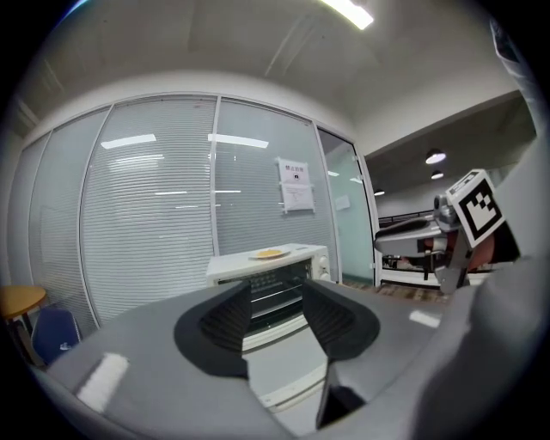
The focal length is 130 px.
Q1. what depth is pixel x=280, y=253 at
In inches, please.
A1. 15.9 inches

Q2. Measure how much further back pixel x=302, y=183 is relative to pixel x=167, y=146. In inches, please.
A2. 17.0 inches

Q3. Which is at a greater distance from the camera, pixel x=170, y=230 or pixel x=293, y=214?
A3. pixel x=293, y=214

